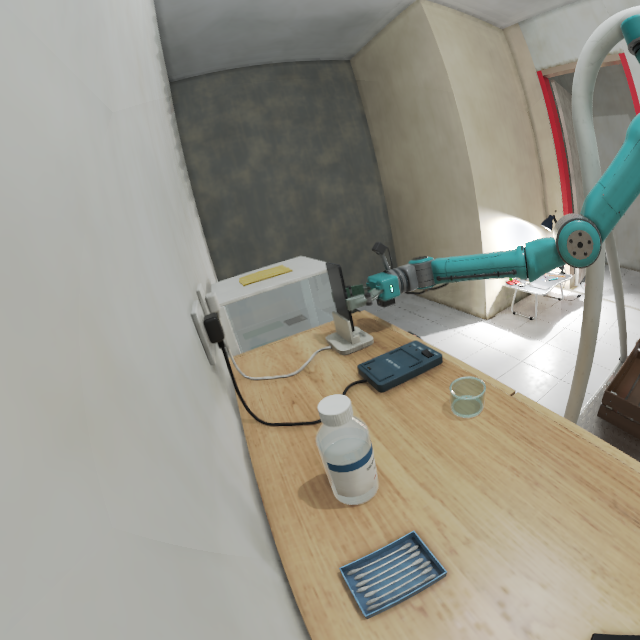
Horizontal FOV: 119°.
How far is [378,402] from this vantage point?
49.7 cm

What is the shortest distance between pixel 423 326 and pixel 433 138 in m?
1.500

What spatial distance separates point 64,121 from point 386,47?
115.45 inches

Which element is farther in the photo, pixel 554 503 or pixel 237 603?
pixel 554 503

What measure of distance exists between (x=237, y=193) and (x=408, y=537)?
2683 millimetres

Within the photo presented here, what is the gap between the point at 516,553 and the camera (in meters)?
0.196

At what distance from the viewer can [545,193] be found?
2.139 meters

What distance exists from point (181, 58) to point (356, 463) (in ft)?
9.164

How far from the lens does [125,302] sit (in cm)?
15.2

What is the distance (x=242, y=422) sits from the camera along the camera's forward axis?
1.725 ft

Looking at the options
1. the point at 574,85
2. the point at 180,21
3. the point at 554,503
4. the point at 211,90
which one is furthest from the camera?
the point at 211,90

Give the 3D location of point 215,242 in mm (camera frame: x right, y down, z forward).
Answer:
(-905, -671, 2497)

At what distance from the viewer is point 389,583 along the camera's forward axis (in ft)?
0.694

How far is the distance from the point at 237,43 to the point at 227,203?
1414mm

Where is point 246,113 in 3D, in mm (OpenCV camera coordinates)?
(-654, -1837, 2249)

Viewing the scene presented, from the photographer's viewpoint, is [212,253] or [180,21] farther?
[212,253]

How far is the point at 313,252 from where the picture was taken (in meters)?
2.828

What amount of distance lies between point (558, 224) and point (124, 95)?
77.7 cm

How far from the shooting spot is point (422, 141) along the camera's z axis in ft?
6.847

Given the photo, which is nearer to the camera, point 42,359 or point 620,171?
point 42,359

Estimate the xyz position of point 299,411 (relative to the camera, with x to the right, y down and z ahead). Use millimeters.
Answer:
(-36, 161, 524)

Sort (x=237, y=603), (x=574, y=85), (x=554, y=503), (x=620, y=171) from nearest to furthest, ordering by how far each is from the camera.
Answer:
1. (x=237, y=603)
2. (x=554, y=503)
3. (x=620, y=171)
4. (x=574, y=85)

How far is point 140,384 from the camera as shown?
0.137 meters
